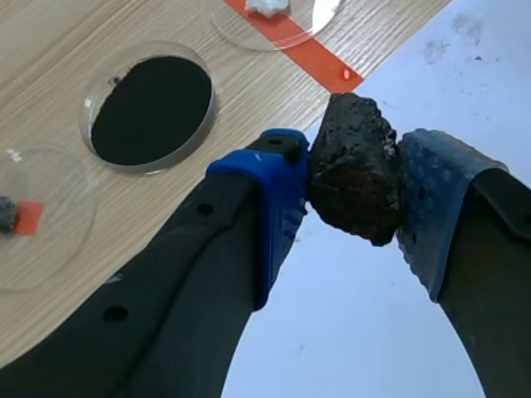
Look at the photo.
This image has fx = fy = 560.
The longest measurement of the mineral is around 4 cm.
From where the picture was taken, the mineral is about 14 cm away.
The real width of the mineral is roughly 2 cm.
